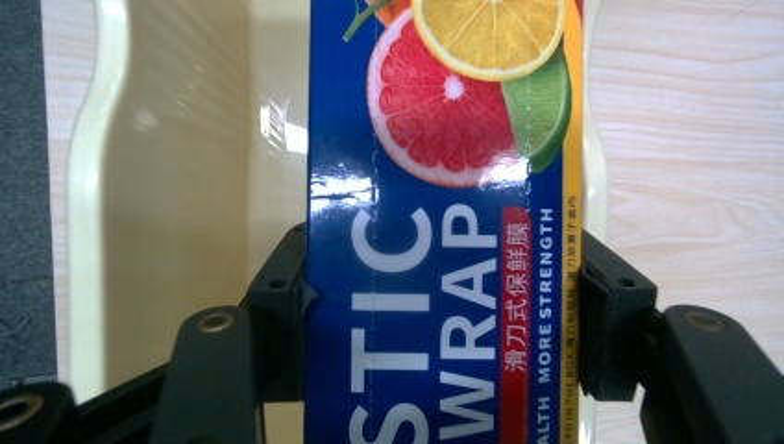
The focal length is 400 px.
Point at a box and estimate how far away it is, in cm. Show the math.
Location: (444, 230)
Edges: (310, 220), (580, 223)
Span in pixels = √((580 − 310)² + (223 − 220)²) = 270 px
Real span ≈ 5.3 cm
Distance from the camera = focal length × real span / span in pixels = 400 × 5.3 / 270 = 7.9 cm
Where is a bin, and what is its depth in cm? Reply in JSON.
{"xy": [167, 185], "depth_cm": 15.7}
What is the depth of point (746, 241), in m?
0.32
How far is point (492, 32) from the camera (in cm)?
7.9
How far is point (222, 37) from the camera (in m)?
0.21
